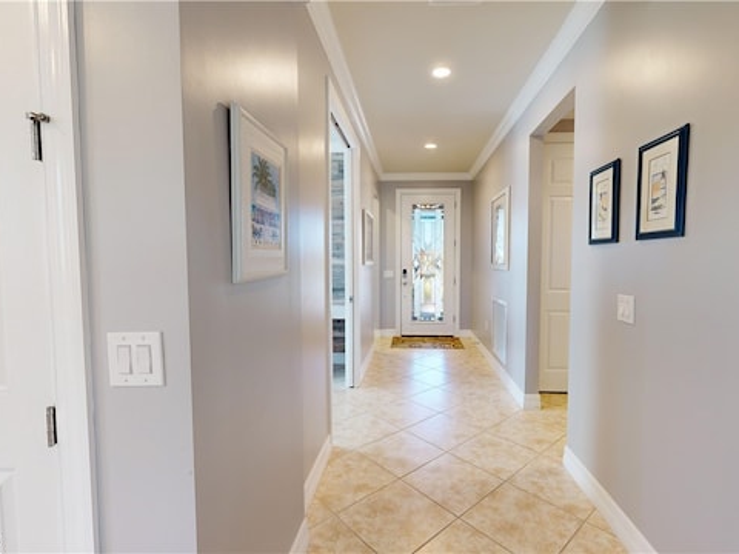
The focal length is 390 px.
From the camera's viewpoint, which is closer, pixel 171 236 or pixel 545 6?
pixel 171 236

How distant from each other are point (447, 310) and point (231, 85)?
209 inches

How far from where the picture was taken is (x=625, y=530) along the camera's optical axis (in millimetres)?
1594

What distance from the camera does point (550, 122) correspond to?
2.66 metres

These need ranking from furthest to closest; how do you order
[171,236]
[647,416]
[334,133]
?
1. [334,133]
2. [647,416]
3. [171,236]

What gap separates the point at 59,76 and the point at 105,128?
127 mm

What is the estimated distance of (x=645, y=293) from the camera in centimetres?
149

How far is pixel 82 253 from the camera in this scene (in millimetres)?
882

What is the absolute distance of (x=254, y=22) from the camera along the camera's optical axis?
1.27 metres

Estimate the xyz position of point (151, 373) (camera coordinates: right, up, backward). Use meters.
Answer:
(-0.47, -0.21, -0.89)

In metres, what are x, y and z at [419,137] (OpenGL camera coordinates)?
(0.56, 1.50, -4.14)

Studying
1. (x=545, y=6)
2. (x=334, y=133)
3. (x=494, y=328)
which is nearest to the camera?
(x=545, y=6)

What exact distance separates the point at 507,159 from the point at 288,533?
3.48 m

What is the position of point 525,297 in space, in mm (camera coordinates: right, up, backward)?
(1300, -171, -3092)

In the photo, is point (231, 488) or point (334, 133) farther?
point (334, 133)

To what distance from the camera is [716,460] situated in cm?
113

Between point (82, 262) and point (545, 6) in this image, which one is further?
point (545, 6)

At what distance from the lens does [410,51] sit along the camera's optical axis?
241 centimetres

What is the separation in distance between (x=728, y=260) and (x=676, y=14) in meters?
0.90

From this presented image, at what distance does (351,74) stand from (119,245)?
7.78ft

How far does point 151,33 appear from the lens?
855mm

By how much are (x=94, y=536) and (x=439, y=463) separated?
1.84 metres

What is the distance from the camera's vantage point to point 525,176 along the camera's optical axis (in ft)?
10.1
